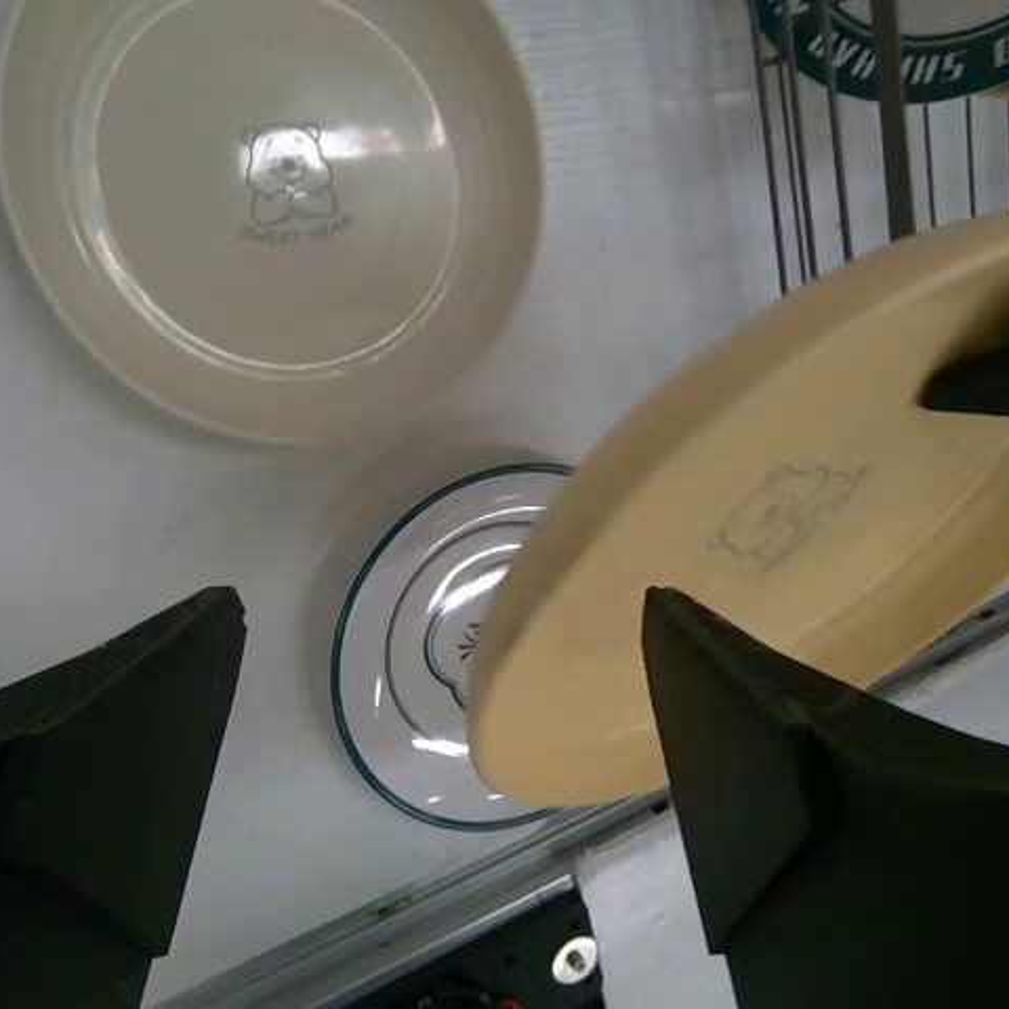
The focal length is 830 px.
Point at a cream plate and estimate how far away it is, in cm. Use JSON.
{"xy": [272, 209], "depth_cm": 30.5}
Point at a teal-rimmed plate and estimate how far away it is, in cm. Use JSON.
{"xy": [923, 34], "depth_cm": 32.5}
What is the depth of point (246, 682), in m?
0.351
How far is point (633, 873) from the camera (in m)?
0.459
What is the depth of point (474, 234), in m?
0.337
